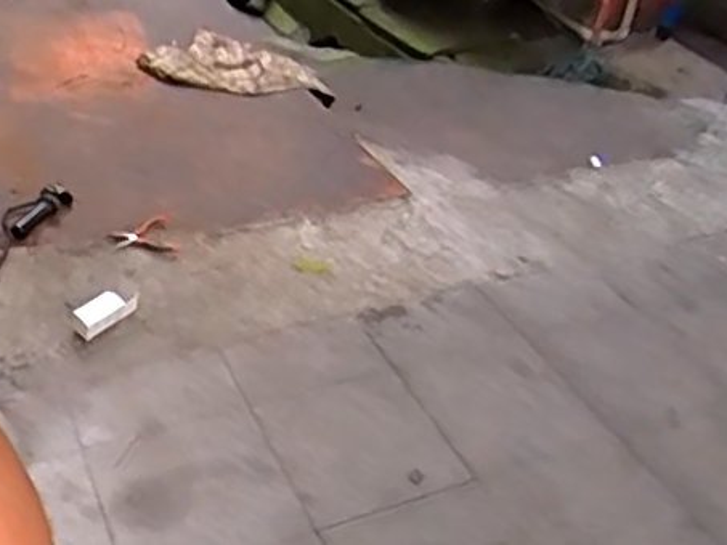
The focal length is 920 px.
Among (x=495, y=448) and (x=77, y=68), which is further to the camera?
(x=77, y=68)

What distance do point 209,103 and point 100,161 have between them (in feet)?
1.464

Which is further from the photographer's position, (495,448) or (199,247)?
(199,247)

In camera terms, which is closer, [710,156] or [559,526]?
[559,526]

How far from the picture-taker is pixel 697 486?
1.575m

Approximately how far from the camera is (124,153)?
80.59 inches

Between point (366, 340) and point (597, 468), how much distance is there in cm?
48.1

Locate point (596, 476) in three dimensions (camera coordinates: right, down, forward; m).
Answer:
(0.385, 0.339, 1.541)

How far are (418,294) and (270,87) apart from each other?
0.869 metres

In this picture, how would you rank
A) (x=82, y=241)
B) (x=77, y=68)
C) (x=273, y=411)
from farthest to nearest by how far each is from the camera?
(x=77, y=68) > (x=82, y=241) > (x=273, y=411)

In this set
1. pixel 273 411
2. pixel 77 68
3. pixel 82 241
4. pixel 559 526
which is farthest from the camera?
pixel 77 68

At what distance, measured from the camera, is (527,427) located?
5.407 ft

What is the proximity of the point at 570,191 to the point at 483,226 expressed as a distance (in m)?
0.283

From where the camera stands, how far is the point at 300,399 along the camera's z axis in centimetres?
162.5

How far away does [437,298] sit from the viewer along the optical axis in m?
1.878

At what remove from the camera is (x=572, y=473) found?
1.556 m

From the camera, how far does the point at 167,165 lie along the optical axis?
6.728 feet

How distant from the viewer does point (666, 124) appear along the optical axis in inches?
106.08

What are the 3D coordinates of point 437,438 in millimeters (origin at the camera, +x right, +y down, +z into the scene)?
(129, 290, 1617)

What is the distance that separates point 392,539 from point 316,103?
1.352m

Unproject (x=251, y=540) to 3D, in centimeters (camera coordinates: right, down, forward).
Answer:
(-16.8, 40.2, 137.3)

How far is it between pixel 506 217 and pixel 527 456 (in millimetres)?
692

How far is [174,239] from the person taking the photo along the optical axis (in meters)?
1.884
